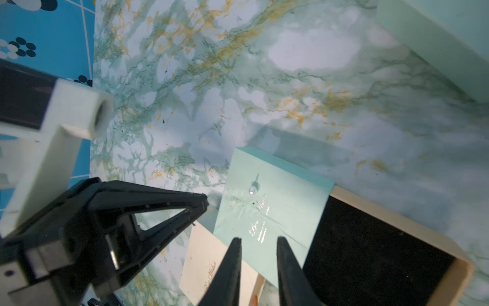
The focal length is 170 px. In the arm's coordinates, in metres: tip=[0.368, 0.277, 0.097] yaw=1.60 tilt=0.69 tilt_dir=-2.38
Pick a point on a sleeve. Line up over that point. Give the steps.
Sleeve: pixel (272, 212)
Going straight down, the gripper lands at: (286, 217)
Error right in the picture ≈ -0.012 m
Error up in the picture ≈ 0.002 m
Picture right, in the arm's axes = (cos(yaw), sin(yaw)) = (cos(1.60), sin(1.60)) = (-0.029, 1.000)
Picture up, in the arm's axes = (-sin(yaw), cos(yaw)) = (-1.000, -0.029)
Move = error right · picture right + error up · picture up = -0.012 · (-0.029, 1.000) + 0.002 · (-1.000, -0.029) = (-0.002, -0.012) m
New position = tip + move = (0.368, 0.277) + (-0.002, -0.012) = (0.366, 0.265) m
Length of the move = √((-0.002)² + (-0.012)²) = 0.012 m
Lined up to begin with (within 0.02 m)? 0.012 < 0.02, so yes
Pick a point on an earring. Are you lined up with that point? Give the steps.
Earring: pixel (252, 189)
Going straight down, the gripper lands at: (286, 217)
Error right in the picture ≈ -0.030 m
Error up in the picture ≈ 0.019 m
Picture right, in the arm's axes = (cos(yaw), sin(yaw)) = (cos(1.60), sin(1.60)) = (-0.029, 1.000)
Picture up, in the arm's axes = (-sin(yaw), cos(yaw)) = (-1.000, -0.029)
Move = error right · picture right + error up · picture up = -0.030 · (-0.029, 1.000) + 0.019 · (-1.000, -0.029) = (-0.018, -0.031) m
New position = tip + move = (0.368, 0.277) + (-0.018, -0.031) = (0.350, 0.246) m
Length of the move = √((-0.018)² + (-0.031)²) = 0.036 m
Lined up (within 0.02 m)? 0.036 ≥ 0.02, so no
